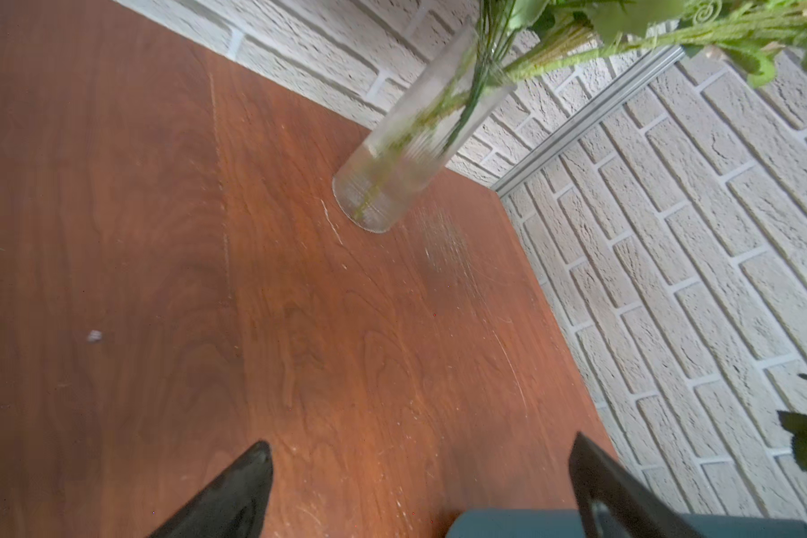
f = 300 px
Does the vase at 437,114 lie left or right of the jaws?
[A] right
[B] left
[A] right
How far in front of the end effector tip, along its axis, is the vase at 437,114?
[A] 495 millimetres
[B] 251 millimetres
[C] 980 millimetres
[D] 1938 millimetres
[B] 251 millimetres
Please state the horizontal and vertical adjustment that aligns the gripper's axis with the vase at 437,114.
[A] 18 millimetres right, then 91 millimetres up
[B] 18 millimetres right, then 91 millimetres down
[A] 18 millimetres right, then 91 millimetres up
